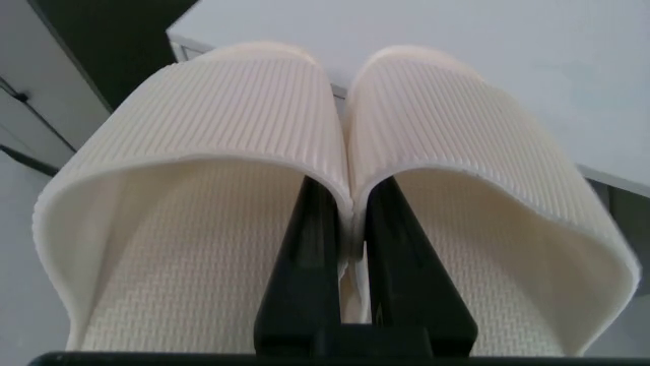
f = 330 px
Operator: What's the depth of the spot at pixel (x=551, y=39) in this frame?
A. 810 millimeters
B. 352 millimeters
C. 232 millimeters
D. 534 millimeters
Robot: B
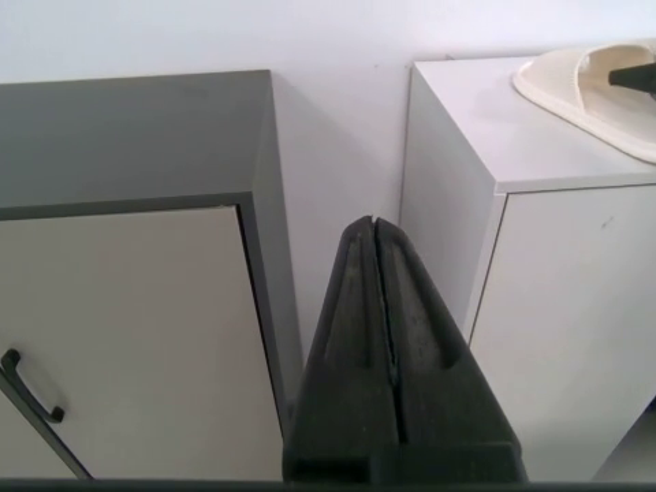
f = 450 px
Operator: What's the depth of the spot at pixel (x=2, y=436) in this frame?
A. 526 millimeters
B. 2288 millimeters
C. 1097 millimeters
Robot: A
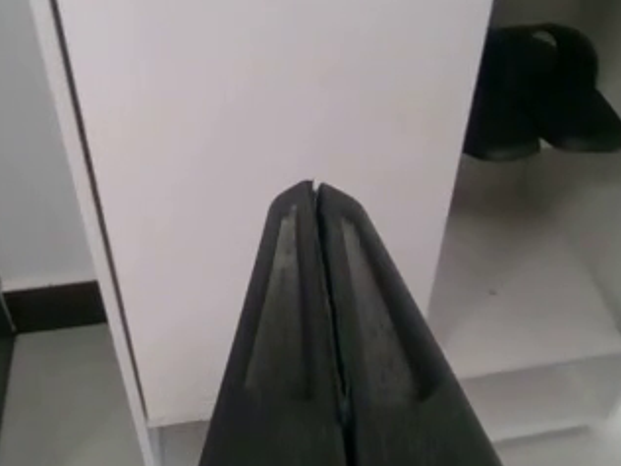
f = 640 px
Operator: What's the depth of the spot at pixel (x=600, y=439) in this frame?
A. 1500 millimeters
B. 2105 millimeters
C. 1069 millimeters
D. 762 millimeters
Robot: D
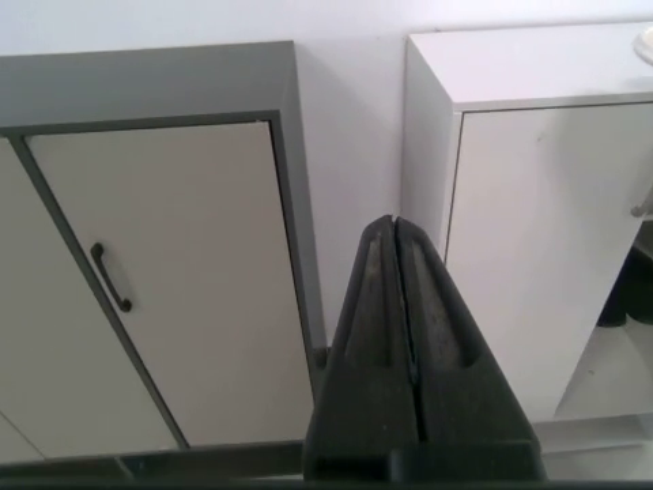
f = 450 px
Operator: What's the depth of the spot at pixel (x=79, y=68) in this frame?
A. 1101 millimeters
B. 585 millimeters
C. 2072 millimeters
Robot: B
